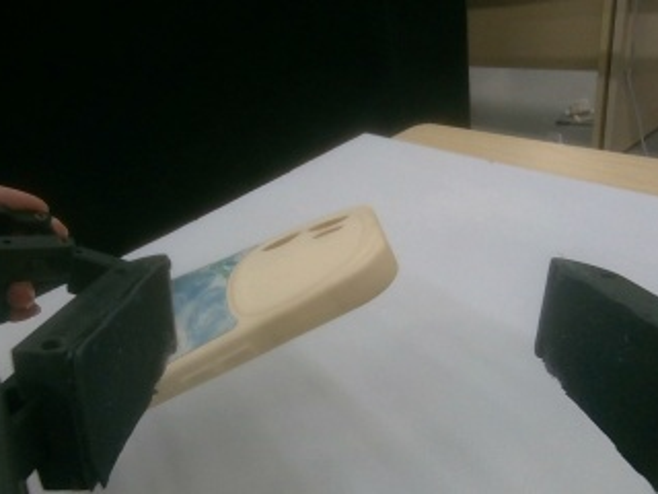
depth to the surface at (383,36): 138.3 centimetres.
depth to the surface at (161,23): 104.8 centimetres.
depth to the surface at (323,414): 24.3 centimetres.
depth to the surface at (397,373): 25.6 centimetres.
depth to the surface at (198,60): 112.3 centimetres.
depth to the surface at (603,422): 8.2 centimetres.
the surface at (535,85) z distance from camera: 234.9 centimetres.
